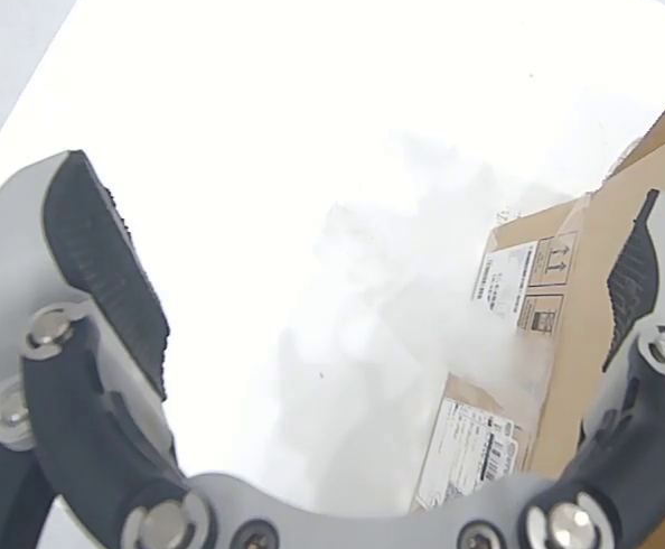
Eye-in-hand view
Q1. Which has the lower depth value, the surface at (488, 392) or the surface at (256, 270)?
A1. The surface at (488, 392).

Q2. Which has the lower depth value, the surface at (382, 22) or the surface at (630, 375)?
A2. The surface at (630, 375).

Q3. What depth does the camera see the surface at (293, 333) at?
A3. 43.6 cm.

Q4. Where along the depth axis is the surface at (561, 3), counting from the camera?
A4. 47.1 cm.

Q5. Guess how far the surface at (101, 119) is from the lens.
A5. 42.0 cm.

